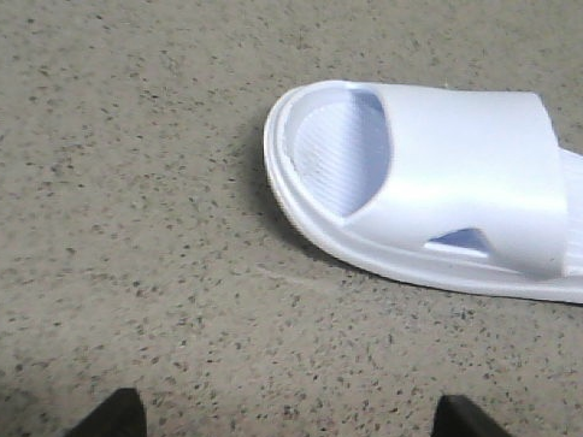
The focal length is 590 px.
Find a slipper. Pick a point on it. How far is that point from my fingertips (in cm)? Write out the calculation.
Where the fingertips would meet: at (292, 433), depth ≈ 11.6 cm
Slipper: at (431, 187), depth ≈ 23.7 cm
Ahead = object depth − fingertip depth = 23.7 − 11.6 = 12.1 cm
Right of the fingertips ≈ 5.5 cm
Down from the fingertips ≈ -6.4 cm
Distance = √(ahead² + right² + down²) = √(12.1² + 5.5² + (-6.4)²) = 14.8 cm
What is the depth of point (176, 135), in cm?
25.9
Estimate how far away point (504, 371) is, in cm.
27.0
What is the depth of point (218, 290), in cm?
23.3
